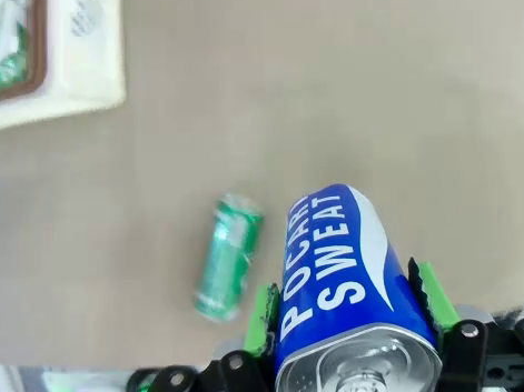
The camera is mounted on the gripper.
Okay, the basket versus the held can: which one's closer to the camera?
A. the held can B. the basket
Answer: B
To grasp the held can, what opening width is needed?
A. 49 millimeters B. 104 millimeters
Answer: A
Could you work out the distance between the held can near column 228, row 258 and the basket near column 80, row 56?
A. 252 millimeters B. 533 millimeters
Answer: A
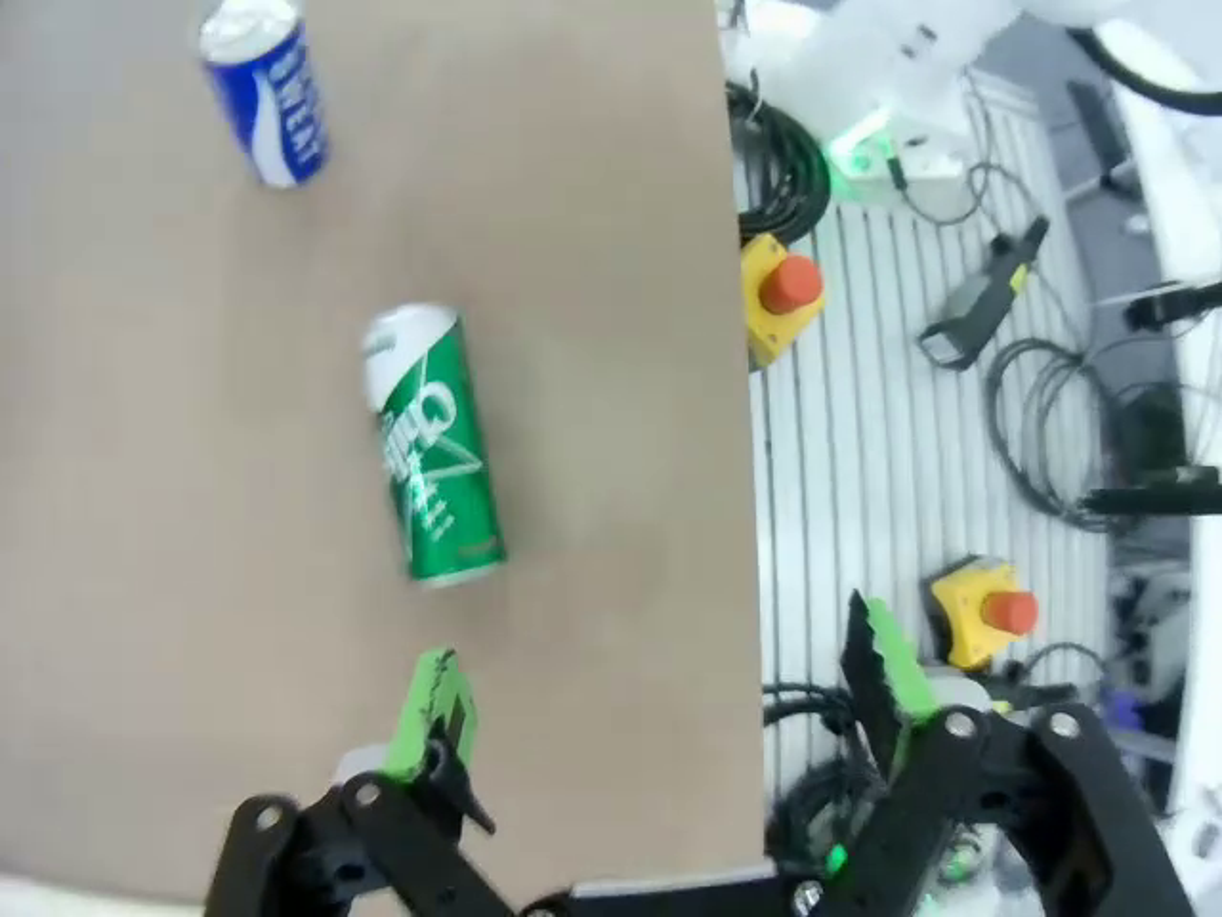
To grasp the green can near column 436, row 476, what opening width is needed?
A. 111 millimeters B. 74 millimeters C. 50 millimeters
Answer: C
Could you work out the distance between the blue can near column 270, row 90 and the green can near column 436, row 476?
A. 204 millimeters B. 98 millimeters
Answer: A
